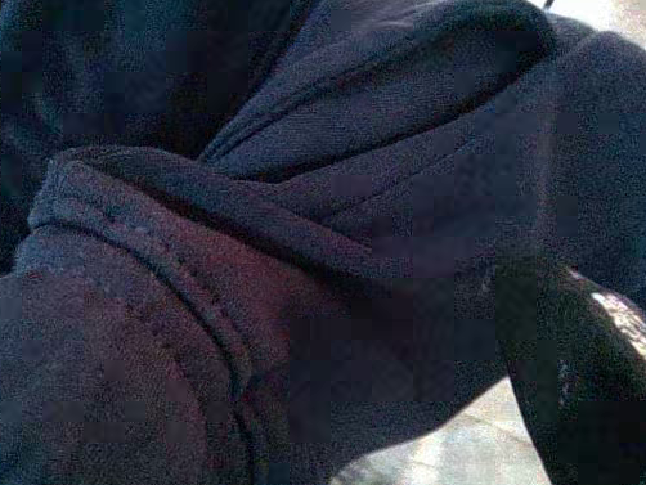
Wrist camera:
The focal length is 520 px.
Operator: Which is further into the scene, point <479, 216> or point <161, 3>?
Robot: point <479, 216>
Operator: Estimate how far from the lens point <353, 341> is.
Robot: 11.2 cm
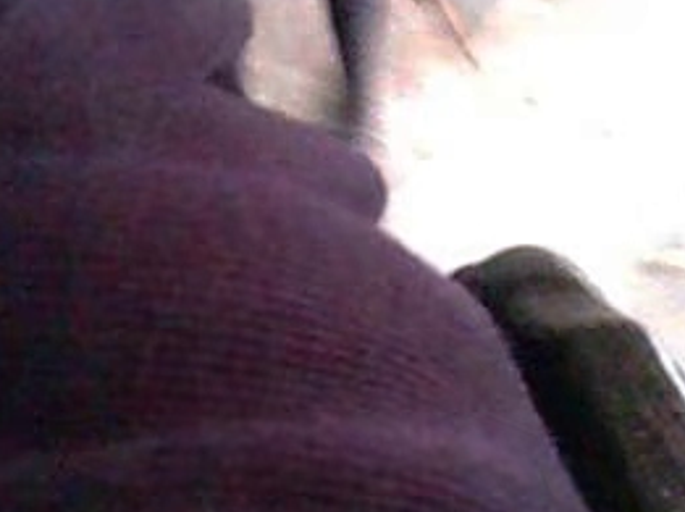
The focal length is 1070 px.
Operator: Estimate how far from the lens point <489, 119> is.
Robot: 92.1 cm
